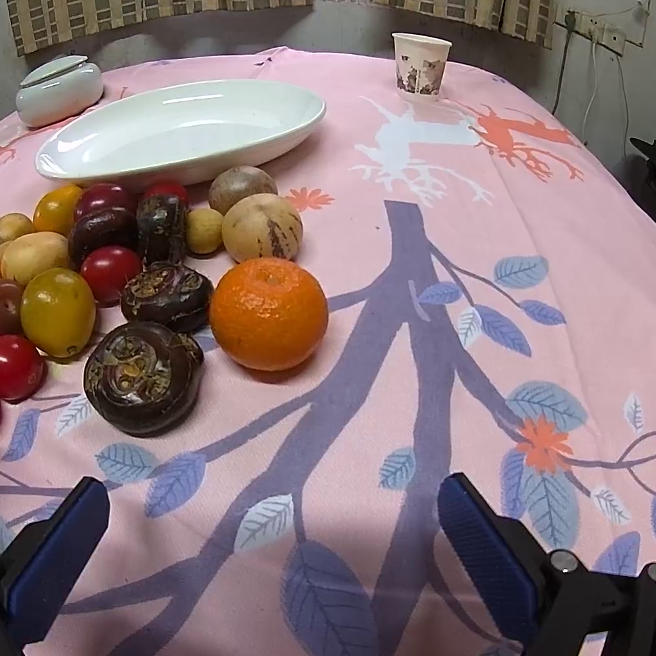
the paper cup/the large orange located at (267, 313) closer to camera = The large orange
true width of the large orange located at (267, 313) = 1.8 inches
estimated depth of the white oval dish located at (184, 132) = 12.6 inches
